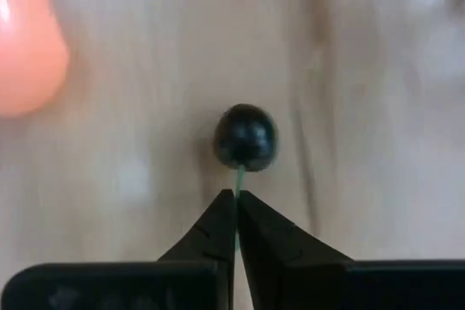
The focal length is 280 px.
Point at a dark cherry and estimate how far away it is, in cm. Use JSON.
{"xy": [246, 134], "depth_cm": 10.4}
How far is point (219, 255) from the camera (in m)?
0.060
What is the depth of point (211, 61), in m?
0.118
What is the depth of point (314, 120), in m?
0.122
